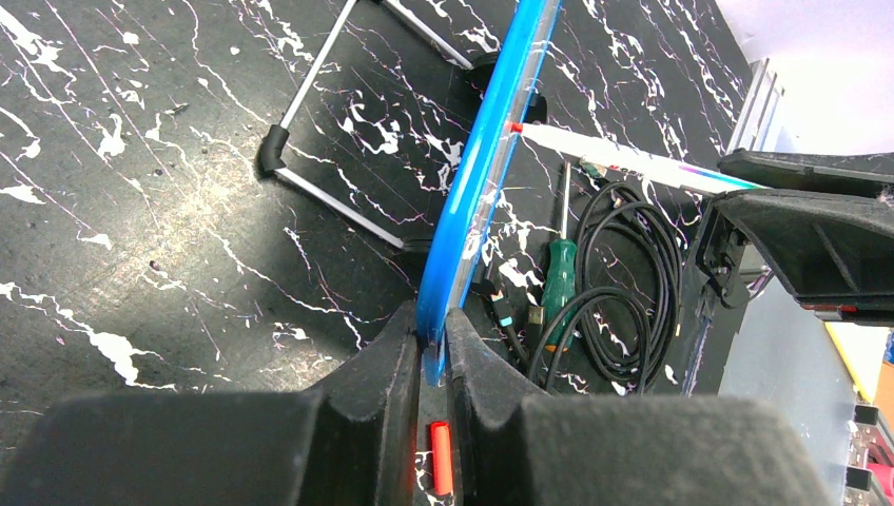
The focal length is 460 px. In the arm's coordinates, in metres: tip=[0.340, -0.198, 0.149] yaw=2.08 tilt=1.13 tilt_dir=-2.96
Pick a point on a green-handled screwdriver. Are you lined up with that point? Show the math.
Green-handled screwdriver: at (563, 250)
Going straight down, the gripper lands at: (304, 317)
Gap right in the image ≈ 0.195 m
Gap up in the image ≈ 0.055 m
Image right, in the arm's axes = (cos(yaw), sin(yaw)) = (cos(2.08), sin(2.08)) = (-0.487, 0.873)
Image up, in the arm's axes = (-sin(yaw), cos(yaw)) = (-0.873, -0.487)
Move = gap right × image right + gap up × image up = 0.195 × (-0.487, 0.873) + 0.055 × (-0.873, -0.487) = (-0.143, 0.143) m
New position = tip + move = (0.340, -0.198) + (-0.143, 0.143) = (0.197, -0.055) m
Distance to move = √((-0.143)² + 0.143²) = 0.202 m
Lined up (within 0.02 m)? 0.202 ≥ 0.02, so no
